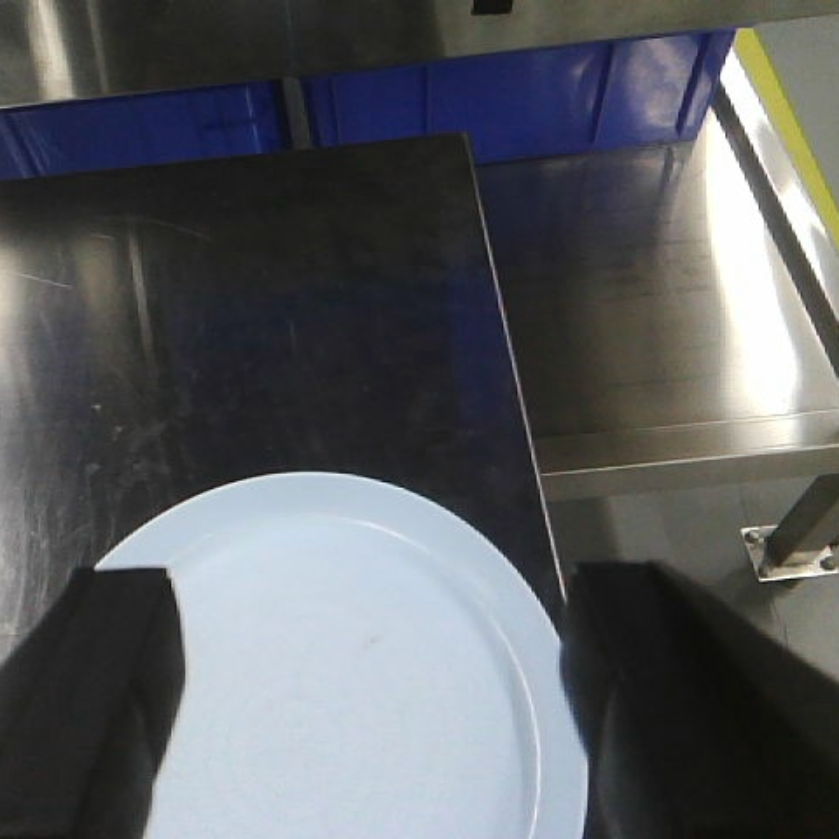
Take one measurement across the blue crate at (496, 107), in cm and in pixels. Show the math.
Real size: about 43.3 cm
Opposite edges: (312, 128), (714, 83)
Apparent size = sqrt((714 - 312)^2 + (128 - 83)^2) = 405 px
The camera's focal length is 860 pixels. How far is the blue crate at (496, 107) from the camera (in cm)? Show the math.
Depth = focal length * real size / apparent size = 860 * 43.3 / 405 = 91.9 cm
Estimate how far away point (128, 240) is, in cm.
43.5
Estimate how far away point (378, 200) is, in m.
0.441
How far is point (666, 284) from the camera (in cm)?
91.1
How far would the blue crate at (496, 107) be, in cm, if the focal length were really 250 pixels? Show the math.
Depth = focal length * real size / apparent size = 250 * 43.3 / 405 = 26.7 cm
